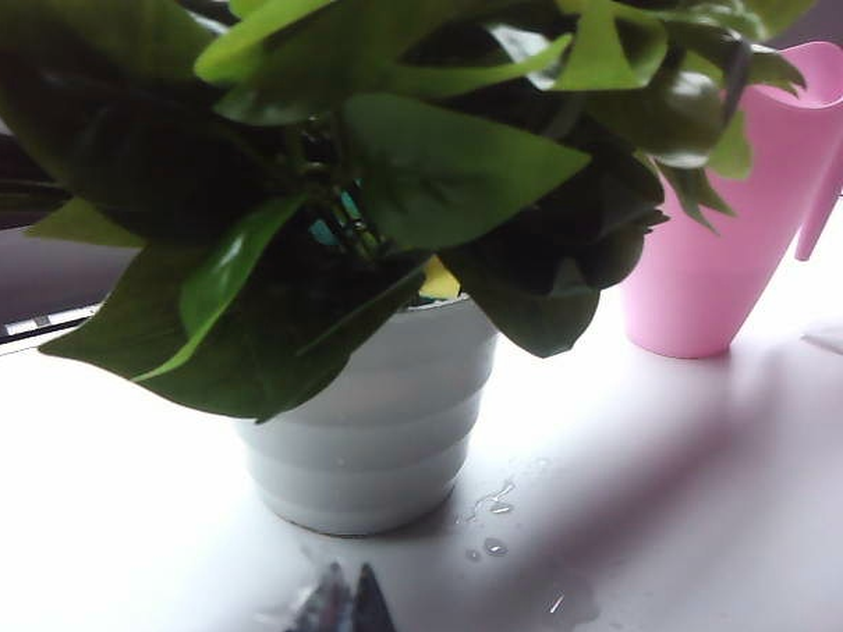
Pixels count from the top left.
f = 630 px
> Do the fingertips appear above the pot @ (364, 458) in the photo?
No.
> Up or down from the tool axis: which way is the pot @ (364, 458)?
Go down.
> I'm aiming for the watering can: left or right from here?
Going by the photo, right.
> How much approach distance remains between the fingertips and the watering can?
Close to 341mm.
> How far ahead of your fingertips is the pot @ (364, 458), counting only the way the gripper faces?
About 150mm along the axis.
